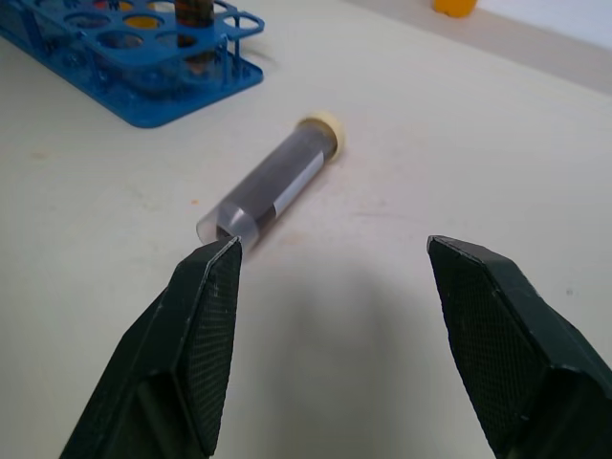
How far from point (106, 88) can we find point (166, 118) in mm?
53

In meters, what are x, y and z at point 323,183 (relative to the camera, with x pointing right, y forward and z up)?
(0.014, 0.227, 0.027)

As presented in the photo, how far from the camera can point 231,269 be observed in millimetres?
90

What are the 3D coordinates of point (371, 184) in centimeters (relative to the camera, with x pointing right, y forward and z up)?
(4.3, 23.2, 2.7)

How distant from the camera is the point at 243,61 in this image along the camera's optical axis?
327 mm

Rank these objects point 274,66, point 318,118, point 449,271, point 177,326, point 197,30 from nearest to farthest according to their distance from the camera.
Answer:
point 177,326
point 449,271
point 318,118
point 197,30
point 274,66

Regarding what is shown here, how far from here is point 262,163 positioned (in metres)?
0.20

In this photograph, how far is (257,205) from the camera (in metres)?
0.18

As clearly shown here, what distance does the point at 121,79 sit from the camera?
0.28 m

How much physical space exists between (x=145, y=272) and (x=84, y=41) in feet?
0.57

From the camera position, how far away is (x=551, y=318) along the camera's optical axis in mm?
62

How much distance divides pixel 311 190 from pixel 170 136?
0.345 ft

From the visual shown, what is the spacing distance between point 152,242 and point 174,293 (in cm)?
12.5

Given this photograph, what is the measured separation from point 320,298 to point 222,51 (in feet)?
0.70

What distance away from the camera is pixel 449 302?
3.49 inches

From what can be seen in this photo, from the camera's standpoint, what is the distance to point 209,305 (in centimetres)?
7.2

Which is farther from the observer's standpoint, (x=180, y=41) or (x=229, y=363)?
(x=180, y=41)

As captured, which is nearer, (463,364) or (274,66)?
(463,364)

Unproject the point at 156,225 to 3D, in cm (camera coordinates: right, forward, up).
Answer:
(-7.4, 19.2, 0.1)

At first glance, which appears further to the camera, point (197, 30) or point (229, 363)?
point (197, 30)

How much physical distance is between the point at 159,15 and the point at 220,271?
0.899 ft

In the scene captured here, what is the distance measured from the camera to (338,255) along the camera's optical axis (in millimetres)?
187

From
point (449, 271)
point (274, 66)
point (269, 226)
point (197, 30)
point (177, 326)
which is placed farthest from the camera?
point (274, 66)
